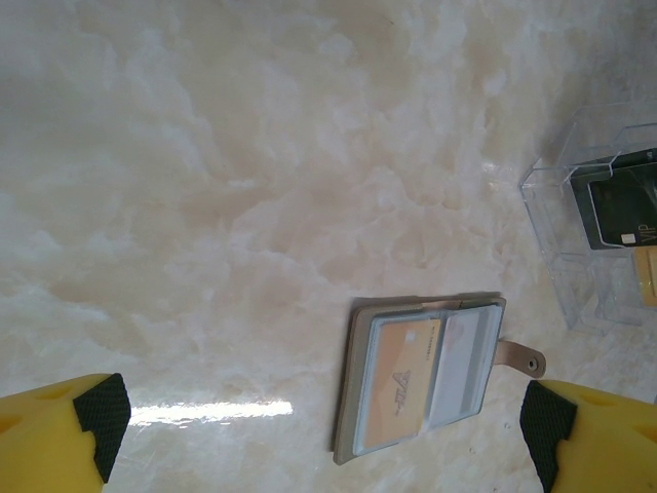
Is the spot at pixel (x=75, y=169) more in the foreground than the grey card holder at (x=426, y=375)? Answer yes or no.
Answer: yes
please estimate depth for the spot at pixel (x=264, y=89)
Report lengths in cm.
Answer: 19 centimeters
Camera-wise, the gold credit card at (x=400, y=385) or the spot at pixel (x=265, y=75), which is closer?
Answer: the spot at pixel (x=265, y=75)
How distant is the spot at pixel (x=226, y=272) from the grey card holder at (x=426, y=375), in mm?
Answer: 167 millimeters
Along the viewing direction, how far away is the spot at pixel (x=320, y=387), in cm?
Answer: 25 centimeters
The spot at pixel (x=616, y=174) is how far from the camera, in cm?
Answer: 29 centimeters
